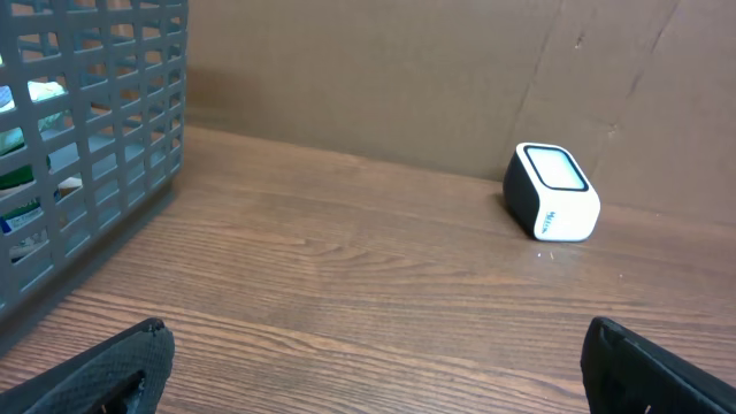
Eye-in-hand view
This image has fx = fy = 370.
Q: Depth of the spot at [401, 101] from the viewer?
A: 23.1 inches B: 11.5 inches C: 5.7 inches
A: A
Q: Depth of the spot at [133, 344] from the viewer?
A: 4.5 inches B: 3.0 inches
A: B
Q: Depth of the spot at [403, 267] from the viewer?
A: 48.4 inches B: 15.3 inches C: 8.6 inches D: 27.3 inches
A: B
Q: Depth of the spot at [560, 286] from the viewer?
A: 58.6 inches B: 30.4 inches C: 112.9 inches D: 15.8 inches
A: D
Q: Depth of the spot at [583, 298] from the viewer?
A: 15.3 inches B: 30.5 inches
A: A
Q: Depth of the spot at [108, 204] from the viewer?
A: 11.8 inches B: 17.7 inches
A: A
